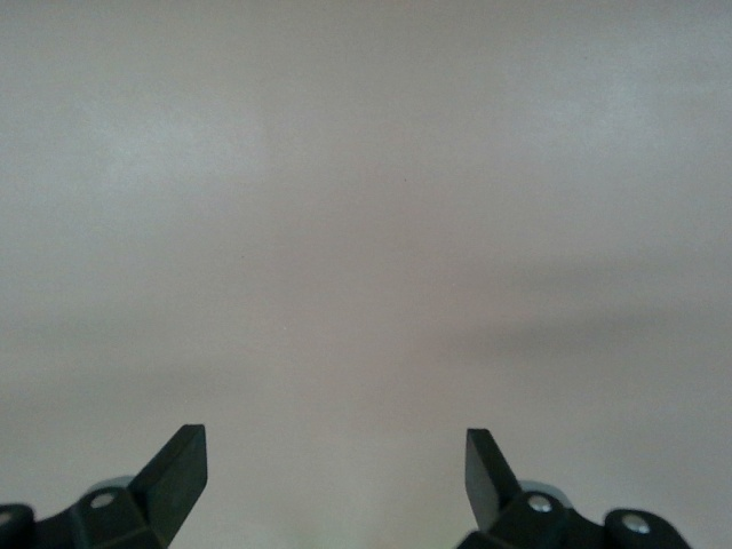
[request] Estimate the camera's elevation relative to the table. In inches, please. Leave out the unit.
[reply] 21.2
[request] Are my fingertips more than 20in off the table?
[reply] no
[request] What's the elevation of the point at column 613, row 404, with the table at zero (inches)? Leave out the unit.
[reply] 0.0
